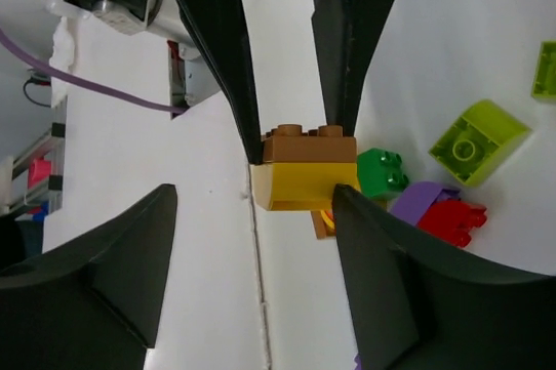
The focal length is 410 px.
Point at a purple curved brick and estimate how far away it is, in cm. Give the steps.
Position in the image: (417, 198)
Edge pixels: (413, 182), (428, 207)
Span in pixels = sqrt((428 - 413)^2 + (207 - 182)^2) = 29 px
Physical span: about 1.7 cm
Depth = focal length * physical span / span in pixels = 410 * 1.7 / 29 = 24.0 cm
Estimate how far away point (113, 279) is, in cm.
8.5
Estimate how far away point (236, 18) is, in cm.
12.7
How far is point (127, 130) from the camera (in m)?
0.61
